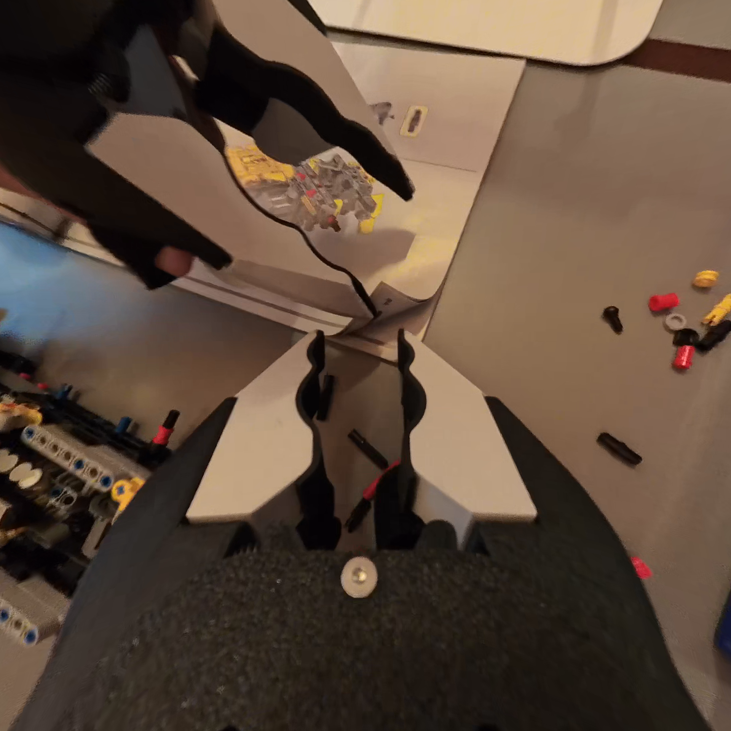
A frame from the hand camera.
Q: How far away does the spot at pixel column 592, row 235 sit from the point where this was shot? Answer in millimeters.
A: ~156 mm
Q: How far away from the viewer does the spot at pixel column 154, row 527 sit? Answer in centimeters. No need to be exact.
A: ~6 cm
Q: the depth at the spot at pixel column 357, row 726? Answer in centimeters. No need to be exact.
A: ~4 cm
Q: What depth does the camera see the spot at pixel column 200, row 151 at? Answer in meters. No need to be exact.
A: ~0.09 m
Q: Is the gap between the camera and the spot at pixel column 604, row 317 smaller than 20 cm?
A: Yes
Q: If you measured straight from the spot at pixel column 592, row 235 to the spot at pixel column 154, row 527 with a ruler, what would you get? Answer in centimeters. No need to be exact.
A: ~21 cm
